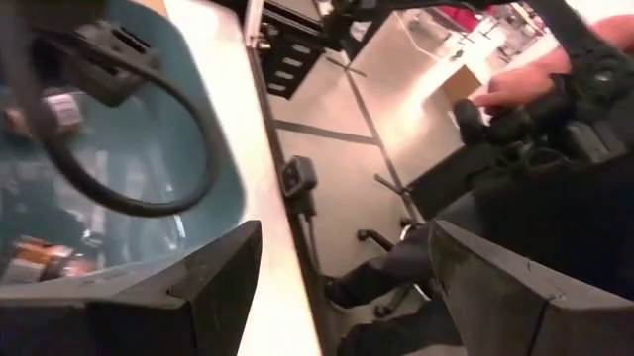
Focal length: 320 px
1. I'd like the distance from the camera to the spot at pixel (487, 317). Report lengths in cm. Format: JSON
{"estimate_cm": 7.6}
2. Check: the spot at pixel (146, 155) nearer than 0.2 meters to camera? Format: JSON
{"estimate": false}
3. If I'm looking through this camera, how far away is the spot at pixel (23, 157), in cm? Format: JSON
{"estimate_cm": 30.3}
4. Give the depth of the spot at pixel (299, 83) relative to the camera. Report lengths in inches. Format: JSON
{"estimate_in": 34.9}
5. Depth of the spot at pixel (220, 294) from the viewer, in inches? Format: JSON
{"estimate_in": 2.9}
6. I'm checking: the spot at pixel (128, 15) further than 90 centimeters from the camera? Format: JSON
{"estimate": false}
